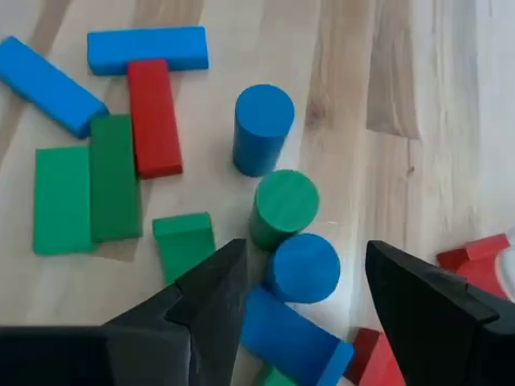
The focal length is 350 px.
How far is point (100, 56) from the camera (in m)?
0.219
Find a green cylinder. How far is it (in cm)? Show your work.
Pixel: (287, 197)
Opposite edges: (253, 204), (314, 218)
Size in pixels = √((314 - 253)² + (218 - 204)²) = 63 px
Physical size ≈ 2.8 cm
Distance = focal length × physical size / size in pixels = 350 × 2.8 / 63 = 15.6 cm
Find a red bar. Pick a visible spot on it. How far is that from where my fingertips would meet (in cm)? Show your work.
Where the fingertips would meet: pixel (318, 253), depth ≈ 10.9 cm
Red bar: pixel (155, 129), depth ≈ 20.8 cm
Ahead = object depth - fingertip depth = 20.8 - 10.9 = 9.9 cm
Right of the fingertips ≈ -8.9 cm
Down from the fingertips ≈ -5.8 cm
Straight-line distance = √(ahead² + right² + down²) = √(9.9² + (-8.9)² + (-5.8)²) = 14.5 cm
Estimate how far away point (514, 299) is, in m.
0.222
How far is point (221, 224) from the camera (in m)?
0.212
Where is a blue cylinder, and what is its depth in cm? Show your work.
Pixel: (265, 107)
Opposite edges: (235, 129), (287, 132)
Size in pixels = √((287 - 235)² + (132 - 129)²) = 52 px
Physical size ≈ 2.7 cm
Distance = focal length × physical size / size in pixels = 350 × 2.7 / 52 = 18.2 cm
